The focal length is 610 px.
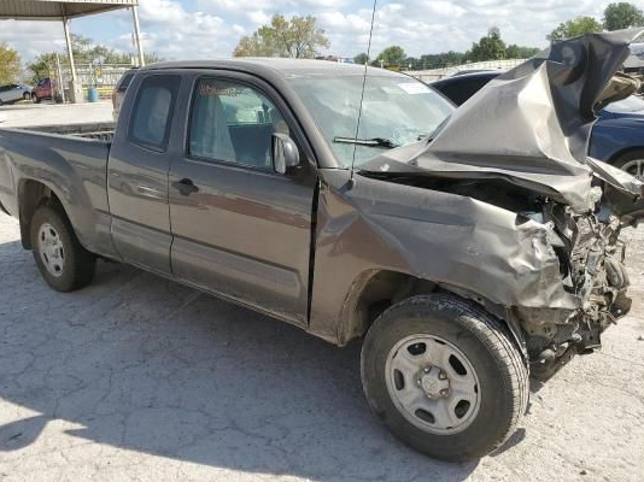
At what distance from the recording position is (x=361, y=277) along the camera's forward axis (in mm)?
3067

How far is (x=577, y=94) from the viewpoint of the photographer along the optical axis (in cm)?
328

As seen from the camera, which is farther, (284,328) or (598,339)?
(284,328)

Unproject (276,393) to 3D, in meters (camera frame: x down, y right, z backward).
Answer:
(0.91, -0.27, -3.62)

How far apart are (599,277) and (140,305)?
3.41 meters

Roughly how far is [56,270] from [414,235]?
3.68m

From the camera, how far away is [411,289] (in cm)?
318

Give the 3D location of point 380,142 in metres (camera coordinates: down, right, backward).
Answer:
(-0.58, 0.34, -3.56)

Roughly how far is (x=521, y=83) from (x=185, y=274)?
2.39m

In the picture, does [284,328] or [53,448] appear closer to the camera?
[53,448]

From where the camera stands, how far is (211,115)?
12.8 feet

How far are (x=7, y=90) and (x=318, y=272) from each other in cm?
4525

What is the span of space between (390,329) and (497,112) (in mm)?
1250

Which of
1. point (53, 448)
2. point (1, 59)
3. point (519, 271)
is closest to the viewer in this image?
point (519, 271)

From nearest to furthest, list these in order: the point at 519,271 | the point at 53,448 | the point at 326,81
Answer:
the point at 519,271 < the point at 53,448 < the point at 326,81

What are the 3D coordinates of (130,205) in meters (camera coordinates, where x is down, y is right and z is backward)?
(-0.25, -1.37, -4.31)

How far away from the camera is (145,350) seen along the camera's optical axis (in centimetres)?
419

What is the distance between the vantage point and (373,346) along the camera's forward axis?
10.1 feet

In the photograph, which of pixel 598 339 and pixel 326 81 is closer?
pixel 598 339

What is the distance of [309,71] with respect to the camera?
3.85 meters

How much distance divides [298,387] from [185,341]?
105cm

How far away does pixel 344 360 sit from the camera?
13.1 feet

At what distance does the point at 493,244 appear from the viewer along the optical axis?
8.58 feet
